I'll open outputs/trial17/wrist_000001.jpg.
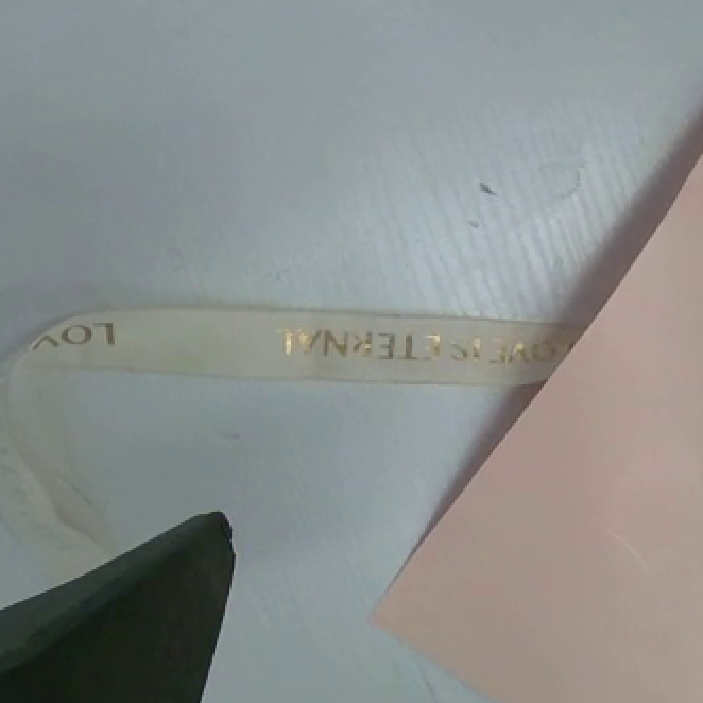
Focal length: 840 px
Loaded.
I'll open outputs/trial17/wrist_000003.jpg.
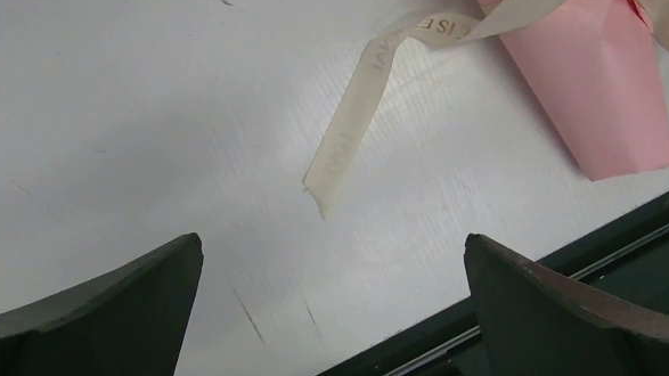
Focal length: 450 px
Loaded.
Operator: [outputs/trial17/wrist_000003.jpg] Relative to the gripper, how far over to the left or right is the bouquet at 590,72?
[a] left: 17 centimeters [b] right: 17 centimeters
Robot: b
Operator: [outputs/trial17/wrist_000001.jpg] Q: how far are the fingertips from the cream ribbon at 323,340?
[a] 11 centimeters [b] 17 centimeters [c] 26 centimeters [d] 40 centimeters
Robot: b
